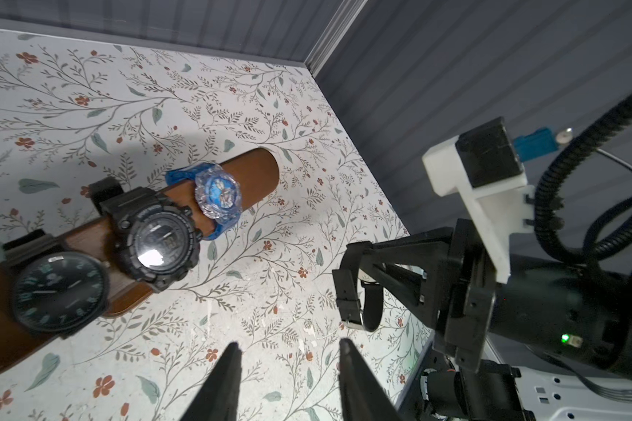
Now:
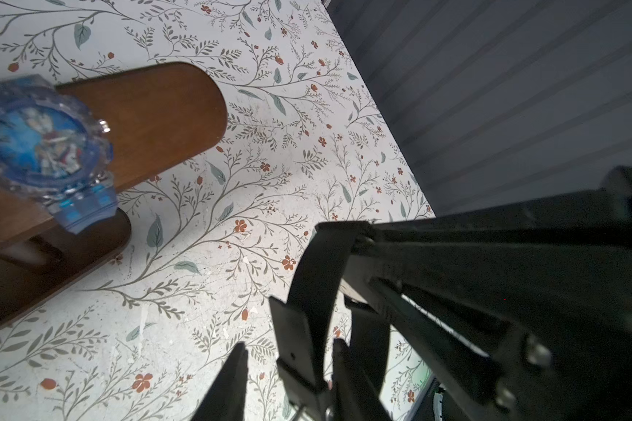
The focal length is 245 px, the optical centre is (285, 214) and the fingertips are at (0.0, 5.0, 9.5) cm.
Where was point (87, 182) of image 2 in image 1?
[236, 212]
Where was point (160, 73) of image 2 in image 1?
[251, 155]
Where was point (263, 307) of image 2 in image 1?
[287, 304]
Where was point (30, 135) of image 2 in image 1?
[217, 190]
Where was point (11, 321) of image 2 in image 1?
[131, 309]
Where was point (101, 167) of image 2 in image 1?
[240, 204]
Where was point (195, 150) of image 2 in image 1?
[263, 194]
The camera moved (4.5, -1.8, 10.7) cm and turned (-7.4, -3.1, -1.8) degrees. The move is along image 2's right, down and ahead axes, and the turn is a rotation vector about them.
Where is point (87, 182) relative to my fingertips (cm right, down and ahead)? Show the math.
Same point in image 1: (236, 212)
Lens distortion: small
Without the rotation = (236, 212) rotated by (7.4, 3.1, 1.8) degrees = (250, 179)
Parallax in x = 250 - 87 = 163 px
Pixels from centre = 250 - 285 = -35 px
Depth = (focal length × move right - pixels from centre × move ahead) / parallax = (245 × 4.5 - (-35) × 10.7) / 163 = (1102.5 - (-374.5)) / 163 = 1477 / 163 = 9.1 cm
Right of the camera = (x - centre x) × depth / focal length = (87 - 285) × 9.1 / 245 = -7.4 cm
Down from the camera = (y - centre y) × depth / focal length = (182 - 214) × 9.1 / 245 = -1.2 cm
From the fingertips = (right, down, depth) - fingertips = (-7.4, -1.2, 9.1) - (0.0, 5.0, 9.5) = (-7.4, -6.2, -0.4) cm
Between the fingers? no
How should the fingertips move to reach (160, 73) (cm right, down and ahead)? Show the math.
Same point in image 1: (251, 155)
Lens distortion: small
Without the rotation = (251, 155) rotated by (7.4, 3.1, 1.8) degrees = (266, 120)
Parallax in x = 266 - 160 = 106 px
Pixels from centre = 266 - 285 = -19 px
Depth = (focal length × move right - pixels from centre × move ahead) / parallax = (245 × 4.5 - (-19) × 10.7) / 106 = (1102.5 - (-203.3)) / 106 = 1305.8 / 106 = 12.3 cm
Right of the camera ≈ -6.3 cm
Down from the camera ≈ -6.6 cm
From the fingertips = (right, down, depth) - fingertips = (-6.3, -6.6, 12.3) - (0.0, 5.0, 9.5) = (-6.3, -11.6, 2.8) cm
Between the fingers? no
